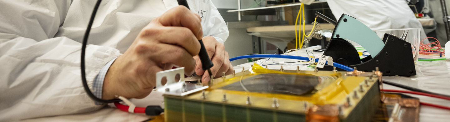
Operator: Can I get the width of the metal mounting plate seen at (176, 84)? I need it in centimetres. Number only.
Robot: 3.4
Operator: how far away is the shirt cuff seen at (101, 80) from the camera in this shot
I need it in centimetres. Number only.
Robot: 48.4
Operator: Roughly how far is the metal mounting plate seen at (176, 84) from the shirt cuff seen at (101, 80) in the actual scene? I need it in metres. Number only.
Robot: 0.141
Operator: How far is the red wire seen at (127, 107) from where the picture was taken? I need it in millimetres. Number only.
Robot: 464
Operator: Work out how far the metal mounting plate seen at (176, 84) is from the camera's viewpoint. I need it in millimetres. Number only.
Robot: 414
